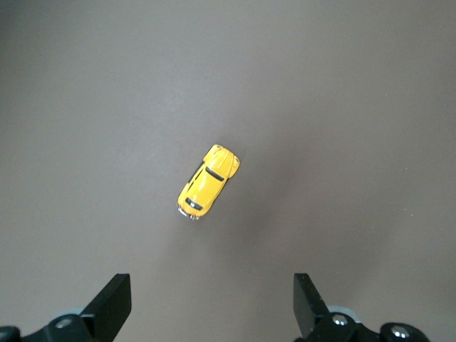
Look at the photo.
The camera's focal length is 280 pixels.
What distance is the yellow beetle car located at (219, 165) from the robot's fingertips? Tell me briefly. roughly 8.9 inches
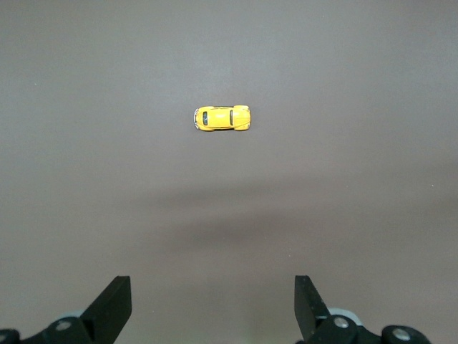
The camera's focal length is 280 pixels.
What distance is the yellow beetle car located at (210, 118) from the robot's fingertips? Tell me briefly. roughly 15.8 inches
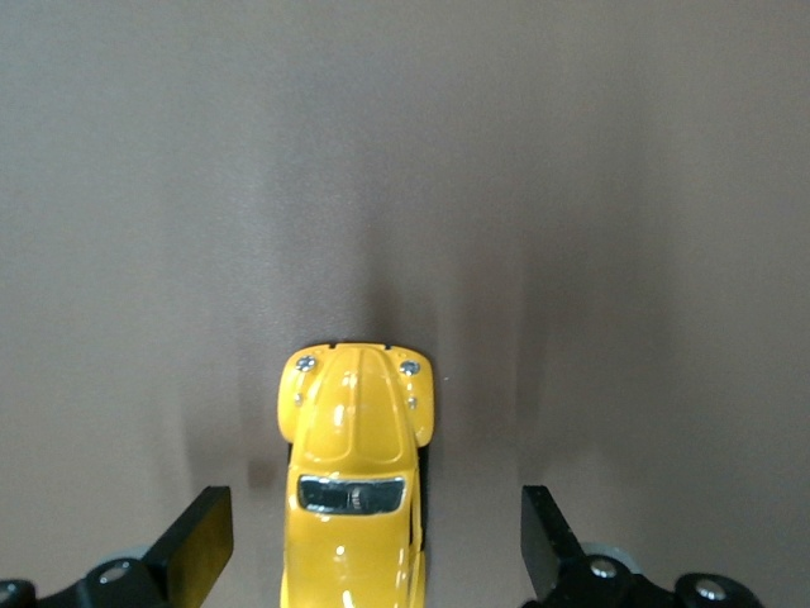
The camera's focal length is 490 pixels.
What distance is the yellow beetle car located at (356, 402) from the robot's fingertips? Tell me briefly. roughly 1.7 inches
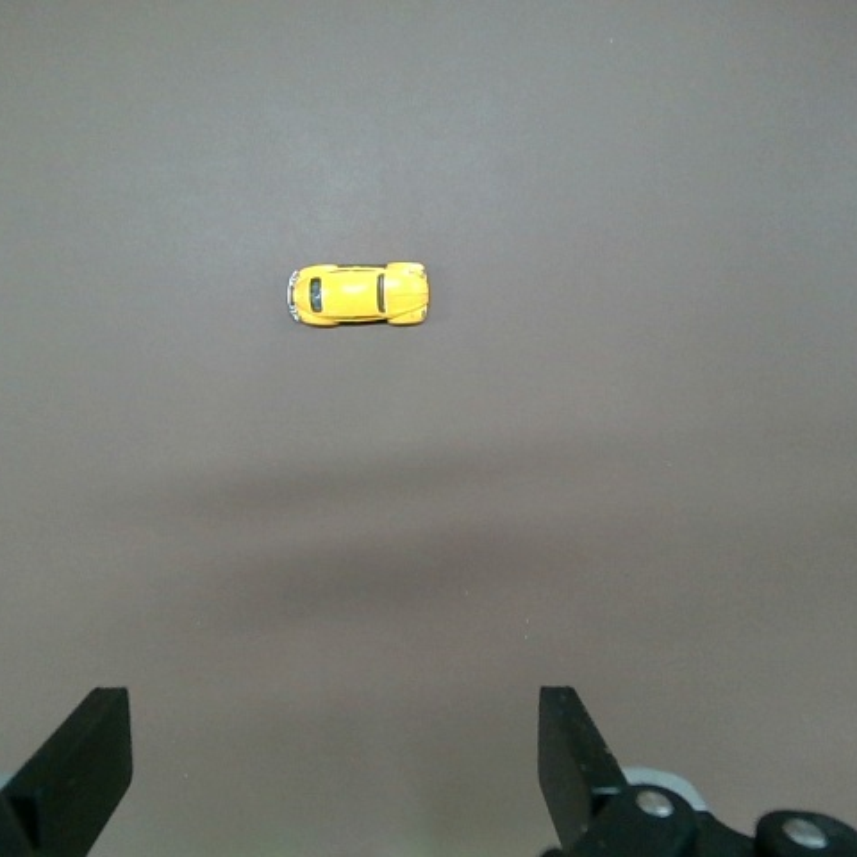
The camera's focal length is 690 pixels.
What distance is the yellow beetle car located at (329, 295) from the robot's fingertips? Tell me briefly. roughly 15.8 inches
